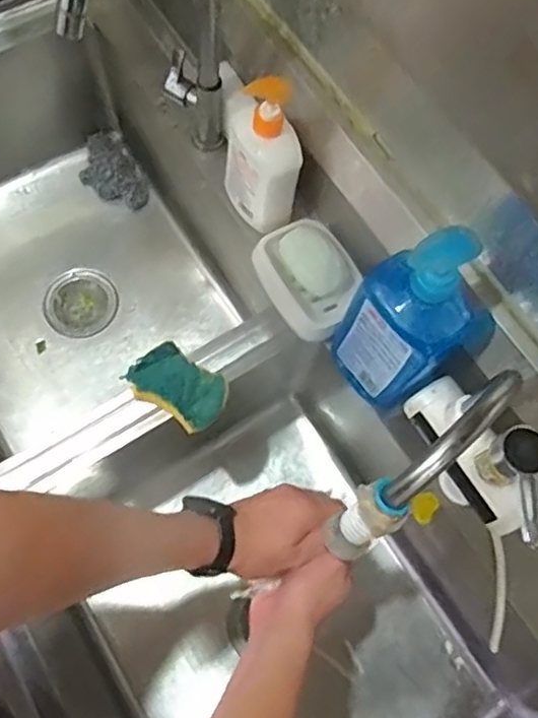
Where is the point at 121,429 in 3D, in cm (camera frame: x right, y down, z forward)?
(-15.7, 7.4, 66.7)

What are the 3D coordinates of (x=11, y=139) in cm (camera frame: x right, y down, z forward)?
(-39.6, -33.7, 95.9)

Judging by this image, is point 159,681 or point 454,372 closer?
point 454,372

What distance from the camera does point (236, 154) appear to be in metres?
0.67

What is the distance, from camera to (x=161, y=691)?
0.80 meters

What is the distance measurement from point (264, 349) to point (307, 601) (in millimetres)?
285

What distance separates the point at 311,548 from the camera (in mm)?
547

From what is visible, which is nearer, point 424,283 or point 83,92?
point 424,283

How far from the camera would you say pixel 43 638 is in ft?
2.55

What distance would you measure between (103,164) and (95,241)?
125 millimetres

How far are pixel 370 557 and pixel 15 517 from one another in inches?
24.43

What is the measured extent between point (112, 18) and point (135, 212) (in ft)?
0.93

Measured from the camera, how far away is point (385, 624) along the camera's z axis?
830mm

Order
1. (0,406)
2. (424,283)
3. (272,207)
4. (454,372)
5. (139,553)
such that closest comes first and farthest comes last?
(139,553), (424,283), (454,372), (272,207), (0,406)

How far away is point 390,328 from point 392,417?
16.9 centimetres

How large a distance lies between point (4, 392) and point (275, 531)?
55.5 cm

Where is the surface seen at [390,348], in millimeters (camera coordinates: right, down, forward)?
(112, -9, 581)

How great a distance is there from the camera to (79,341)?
955mm

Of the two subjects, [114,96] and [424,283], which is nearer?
[424,283]

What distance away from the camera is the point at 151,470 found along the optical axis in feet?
2.85

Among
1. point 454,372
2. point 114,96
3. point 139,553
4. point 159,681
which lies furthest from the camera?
point 114,96

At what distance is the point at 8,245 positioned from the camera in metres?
0.99

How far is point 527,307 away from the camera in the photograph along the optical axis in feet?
1.85
